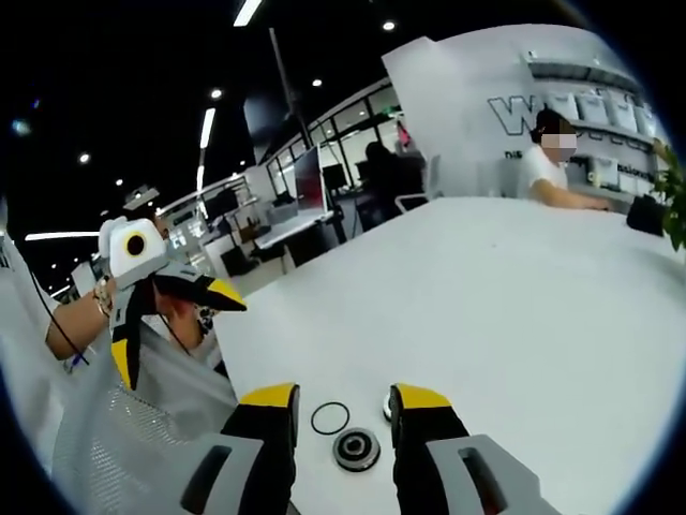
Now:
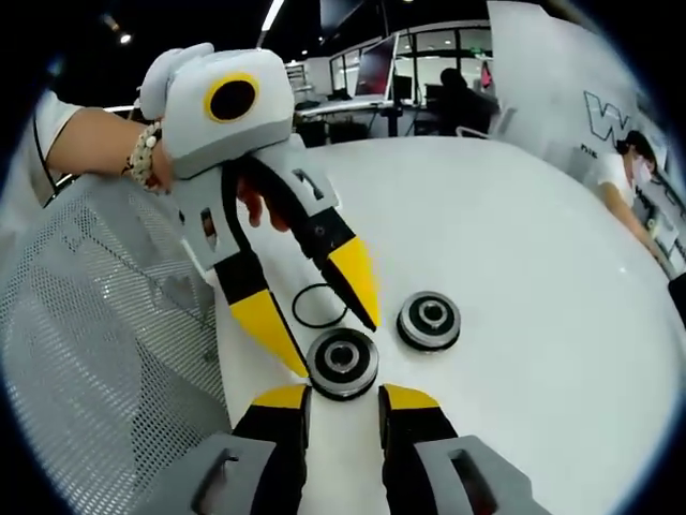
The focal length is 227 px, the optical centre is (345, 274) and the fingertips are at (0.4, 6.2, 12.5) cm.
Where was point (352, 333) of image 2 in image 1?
[357, 431]
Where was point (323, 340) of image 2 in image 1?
[340, 439]
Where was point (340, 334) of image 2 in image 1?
[349, 432]
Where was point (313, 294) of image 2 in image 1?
[326, 410]
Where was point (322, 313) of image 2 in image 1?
[334, 423]
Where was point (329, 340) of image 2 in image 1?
[344, 438]
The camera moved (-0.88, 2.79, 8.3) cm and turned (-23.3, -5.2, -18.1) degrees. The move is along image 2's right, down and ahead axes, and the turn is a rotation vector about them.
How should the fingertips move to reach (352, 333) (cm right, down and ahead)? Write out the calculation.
Same point in image 1: (357, 431)
Lens distortion: too large to triangulate
Depth ≈ 13.4 cm
Right of the camera = (x - centre x) * depth / focal length = (352 - 345) * 13.4 / 227 = 0.4 cm
Down from the camera = (y - centre y) * depth / focal length = (333 - 274) * 13.4 / 227 = 3.5 cm
From the fingertips = (right, down, depth) - fingertips = (0.4, 3.5, 13.4) - (0.4, 6.2, 12.5) = (0.0, -2.7, 0.9) cm
Between the fingers? no
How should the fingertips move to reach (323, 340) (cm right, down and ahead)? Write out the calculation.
Same point in image 1: (340, 439)
Lens distortion: too large to triangulate
Depth ≈ 13.1 cm
Right of the camera = (x - centre x) * depth / focal length = (323 - 345) * 13.1 / 227 = -1.3 cm
Down from the camera = (y - centre y) * depth / focal length = (340 - 274) * 13.1 / 227 = 3.8 cm
From the fingertips = (right, down, depth) - fingertips = (-1.3, 3.8, 13.1) - (0.4, 6.2, 12.5) = (-1.7, -2.4, 0.6) cm
Between the fingers? no
